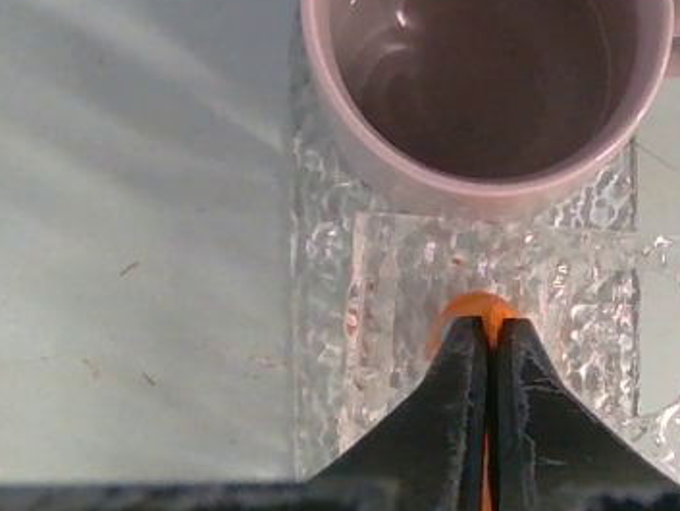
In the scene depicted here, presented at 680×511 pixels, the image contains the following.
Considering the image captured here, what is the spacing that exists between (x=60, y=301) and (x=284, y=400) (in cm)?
8.1

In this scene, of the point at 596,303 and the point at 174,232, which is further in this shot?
the point at 174,232

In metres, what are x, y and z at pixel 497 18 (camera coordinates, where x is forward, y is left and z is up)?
(0.265, -0.052, 0.078)

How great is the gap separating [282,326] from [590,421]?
0.20 meters

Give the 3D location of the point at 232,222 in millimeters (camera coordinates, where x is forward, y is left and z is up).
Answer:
(293, 35, 11)

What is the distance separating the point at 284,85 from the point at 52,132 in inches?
3.07

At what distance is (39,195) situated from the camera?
0.30 metres

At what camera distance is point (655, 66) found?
0.19 metres

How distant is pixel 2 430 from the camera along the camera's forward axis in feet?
0.99

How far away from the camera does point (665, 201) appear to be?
275 millimetres

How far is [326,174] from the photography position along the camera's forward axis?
0.29 meters

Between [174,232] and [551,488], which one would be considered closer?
[551,488]

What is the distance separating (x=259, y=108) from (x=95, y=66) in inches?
2.20

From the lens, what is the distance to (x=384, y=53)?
0.896 ft

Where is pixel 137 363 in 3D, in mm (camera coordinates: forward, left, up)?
(297, 65, -36)

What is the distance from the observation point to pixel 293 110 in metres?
0.29

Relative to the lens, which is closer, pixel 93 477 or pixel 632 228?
pixel 632 228

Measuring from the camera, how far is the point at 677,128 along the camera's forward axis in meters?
0.27

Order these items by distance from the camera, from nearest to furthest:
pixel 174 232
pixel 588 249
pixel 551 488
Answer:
pixel 551 488, pixel 588 249, pixel 174 232

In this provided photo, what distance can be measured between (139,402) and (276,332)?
0.05 m

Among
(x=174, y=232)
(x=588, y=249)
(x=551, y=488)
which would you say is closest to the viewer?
(x=551, y=488)

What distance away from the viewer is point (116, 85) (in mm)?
297
